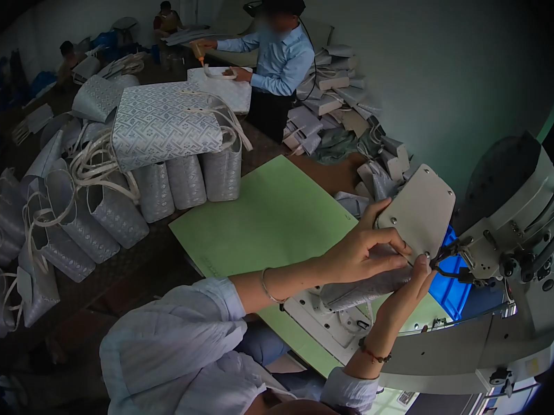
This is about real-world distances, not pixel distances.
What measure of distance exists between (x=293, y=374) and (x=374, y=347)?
50.0cm

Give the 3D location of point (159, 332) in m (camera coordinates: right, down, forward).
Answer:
(-0.108, 0.117, 0.151)

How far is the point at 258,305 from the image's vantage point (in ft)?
1.108

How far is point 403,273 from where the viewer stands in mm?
260

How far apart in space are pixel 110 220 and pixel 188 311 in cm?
41.3

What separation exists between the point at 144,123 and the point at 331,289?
0.548 m

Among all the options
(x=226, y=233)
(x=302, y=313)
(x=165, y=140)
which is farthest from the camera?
(x=226, y=233)

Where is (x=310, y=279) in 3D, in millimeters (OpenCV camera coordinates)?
(48, 101, 289)

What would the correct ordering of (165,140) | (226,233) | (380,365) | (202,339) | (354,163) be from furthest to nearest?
(354,163) > (226,233) > (165,140) > (380,365) > (202,339)

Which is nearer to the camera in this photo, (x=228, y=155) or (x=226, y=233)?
(x=228, y=155)

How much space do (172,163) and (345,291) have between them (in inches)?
20.89

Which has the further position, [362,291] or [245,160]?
[245,160]

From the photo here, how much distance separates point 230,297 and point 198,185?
1.388 ft

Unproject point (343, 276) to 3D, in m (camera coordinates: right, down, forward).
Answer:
(0.088, 0.091, 0.261)

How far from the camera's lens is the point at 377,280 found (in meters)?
0.300

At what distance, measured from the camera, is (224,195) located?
2.426ft

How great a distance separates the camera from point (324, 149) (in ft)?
6.947

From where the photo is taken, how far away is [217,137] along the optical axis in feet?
1.533

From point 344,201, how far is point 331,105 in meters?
0.949

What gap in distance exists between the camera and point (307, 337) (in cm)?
56.7

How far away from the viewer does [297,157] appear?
212.6 centimetres

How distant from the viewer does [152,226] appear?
0.670 metres

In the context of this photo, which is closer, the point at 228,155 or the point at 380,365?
the point at 380,365
